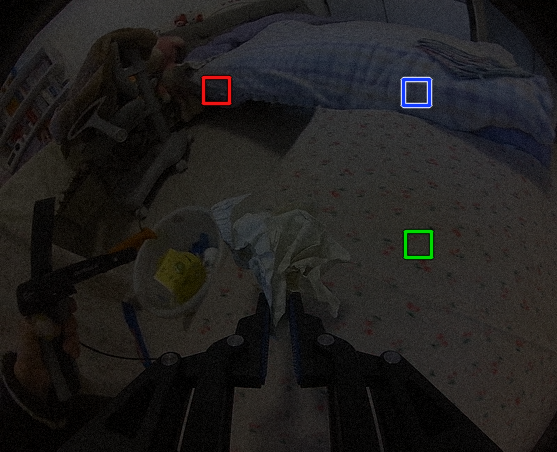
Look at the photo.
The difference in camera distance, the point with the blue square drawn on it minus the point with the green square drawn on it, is 5 centimeters.
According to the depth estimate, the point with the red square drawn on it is 84 centimeters from the camera.
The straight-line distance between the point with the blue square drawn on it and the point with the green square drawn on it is 28 centimeters.
